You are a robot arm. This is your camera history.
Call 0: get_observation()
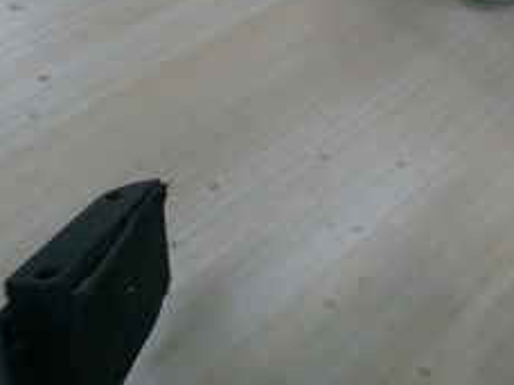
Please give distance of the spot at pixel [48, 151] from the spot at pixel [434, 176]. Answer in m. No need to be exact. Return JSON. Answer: {"answer_m": 0.11}
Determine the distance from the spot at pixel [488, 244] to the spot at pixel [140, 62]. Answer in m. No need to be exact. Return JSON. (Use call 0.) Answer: {"answer_m": 0.12}
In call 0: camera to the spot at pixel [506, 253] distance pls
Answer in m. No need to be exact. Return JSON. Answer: {"answer_m": 0.12}
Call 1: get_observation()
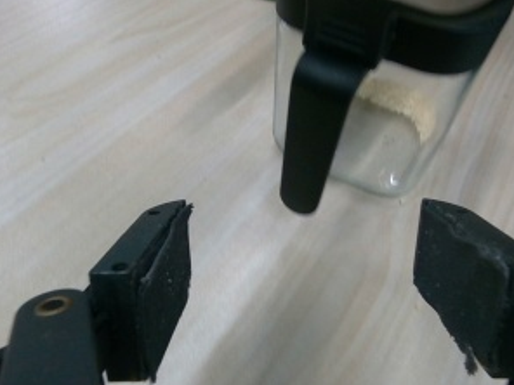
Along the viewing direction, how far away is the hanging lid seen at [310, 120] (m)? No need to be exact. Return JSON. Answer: {"answer_m": 0.11}
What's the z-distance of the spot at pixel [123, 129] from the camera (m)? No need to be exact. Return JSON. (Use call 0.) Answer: {"answer_m": 0.14}
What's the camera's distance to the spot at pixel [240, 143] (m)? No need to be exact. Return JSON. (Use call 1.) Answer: {"answer_m": 0.19}
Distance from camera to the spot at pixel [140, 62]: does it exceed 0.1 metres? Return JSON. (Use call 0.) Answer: {"answer": true}
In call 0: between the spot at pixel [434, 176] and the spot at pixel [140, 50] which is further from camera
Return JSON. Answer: {"answer": "spot at pixel [140, 50]"}
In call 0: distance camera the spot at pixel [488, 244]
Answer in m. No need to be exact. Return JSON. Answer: {"answer_m": 0.12}
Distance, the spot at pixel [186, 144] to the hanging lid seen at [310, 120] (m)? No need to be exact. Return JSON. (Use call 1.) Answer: {"answer_m": 0.09}
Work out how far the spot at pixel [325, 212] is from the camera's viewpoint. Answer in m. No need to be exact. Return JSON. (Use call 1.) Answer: {"answer_m": 0.17}
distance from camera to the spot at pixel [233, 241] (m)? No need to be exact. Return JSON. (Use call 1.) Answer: {"answer_m": 0.16}
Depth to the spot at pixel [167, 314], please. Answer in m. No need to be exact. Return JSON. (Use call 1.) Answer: {"answer_m": 0.08}
